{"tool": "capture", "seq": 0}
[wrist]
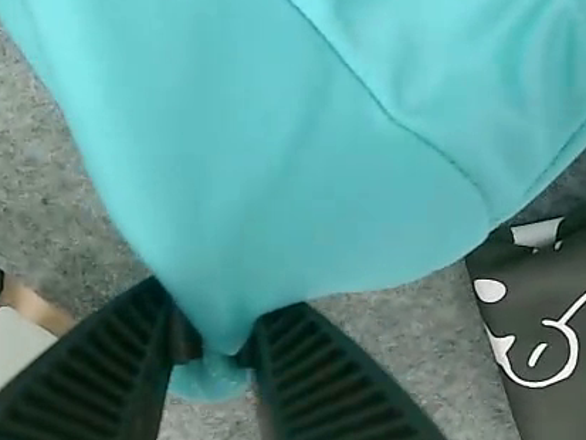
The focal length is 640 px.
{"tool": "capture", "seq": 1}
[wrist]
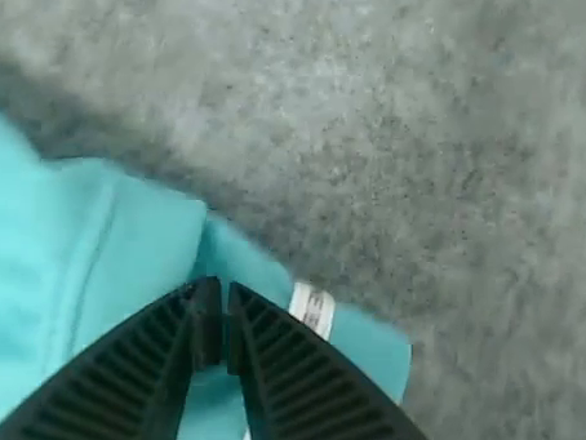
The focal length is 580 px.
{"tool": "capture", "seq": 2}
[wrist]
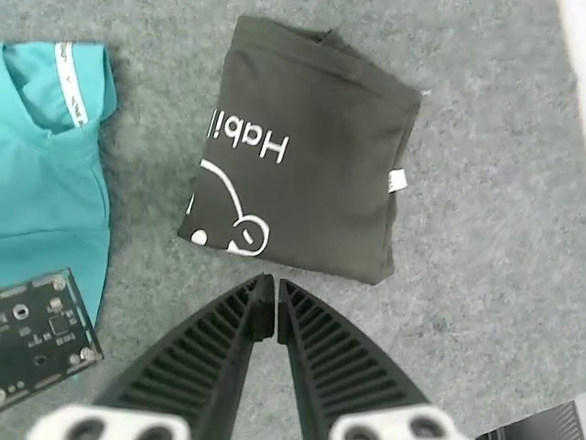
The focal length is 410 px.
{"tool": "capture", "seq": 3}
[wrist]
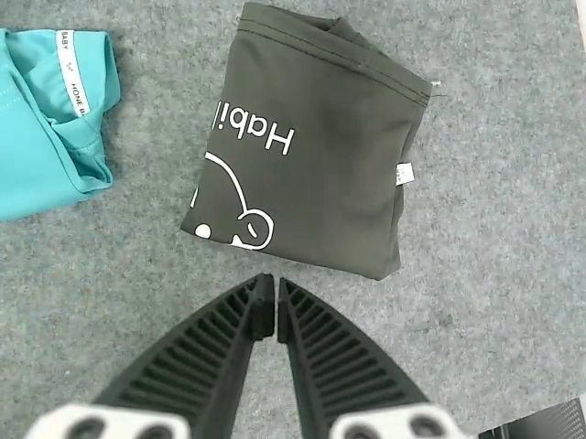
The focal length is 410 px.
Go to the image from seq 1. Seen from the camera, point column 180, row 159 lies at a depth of 14 cm.
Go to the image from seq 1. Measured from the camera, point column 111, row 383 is 10 cm away.
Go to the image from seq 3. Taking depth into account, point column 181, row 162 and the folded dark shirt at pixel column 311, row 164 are 9 cm apart.
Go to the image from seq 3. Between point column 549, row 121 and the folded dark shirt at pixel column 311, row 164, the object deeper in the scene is point column 549, row 121.
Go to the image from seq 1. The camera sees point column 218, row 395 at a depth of 13 cm.
